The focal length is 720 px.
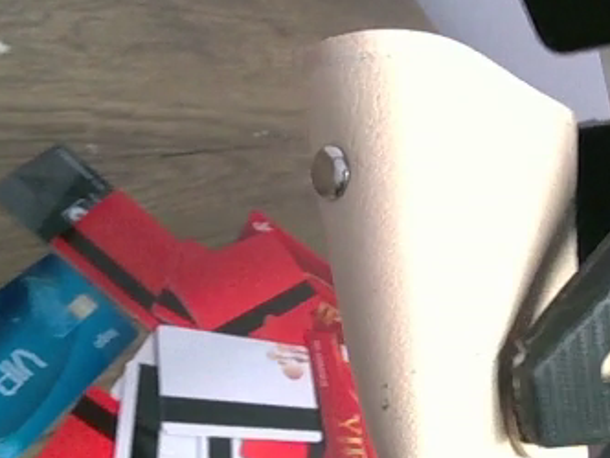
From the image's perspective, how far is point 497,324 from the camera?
0.346ft

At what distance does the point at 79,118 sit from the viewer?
1.308 ft

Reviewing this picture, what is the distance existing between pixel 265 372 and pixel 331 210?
0.295m

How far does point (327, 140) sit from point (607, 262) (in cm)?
5.5

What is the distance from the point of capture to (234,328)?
37.6cm

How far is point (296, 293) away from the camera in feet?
1.375

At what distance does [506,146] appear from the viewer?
0.339 feet

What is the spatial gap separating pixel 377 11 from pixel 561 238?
61.0 centimetres

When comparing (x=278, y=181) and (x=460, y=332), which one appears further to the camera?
(x=278, y=181)

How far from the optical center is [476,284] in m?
0.096

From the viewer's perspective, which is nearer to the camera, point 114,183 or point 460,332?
point 460,332

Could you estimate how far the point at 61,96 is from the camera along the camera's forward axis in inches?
15.75

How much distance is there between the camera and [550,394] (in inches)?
4.09

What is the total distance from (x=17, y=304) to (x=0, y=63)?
0.136 meters

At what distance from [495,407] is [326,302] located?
12.73 inches

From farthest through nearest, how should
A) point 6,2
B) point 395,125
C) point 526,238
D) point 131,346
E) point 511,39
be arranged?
1. point 511,39
2. point 6,2
3. point 131,346
4. point 526,238
5. point 395,125

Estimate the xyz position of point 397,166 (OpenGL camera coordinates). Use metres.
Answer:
(0.011, 0.007, -0.083)

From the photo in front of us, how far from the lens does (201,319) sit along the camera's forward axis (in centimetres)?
36.8

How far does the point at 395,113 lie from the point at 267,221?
1.174 feet

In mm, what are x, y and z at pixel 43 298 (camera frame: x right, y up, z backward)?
(-111, -31, -327)

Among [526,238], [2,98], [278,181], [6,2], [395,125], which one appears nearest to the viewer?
[395,125]

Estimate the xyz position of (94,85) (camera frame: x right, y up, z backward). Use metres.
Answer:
(-0.112, 0.077, -0.418)

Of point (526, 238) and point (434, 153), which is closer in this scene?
point (434, 153)
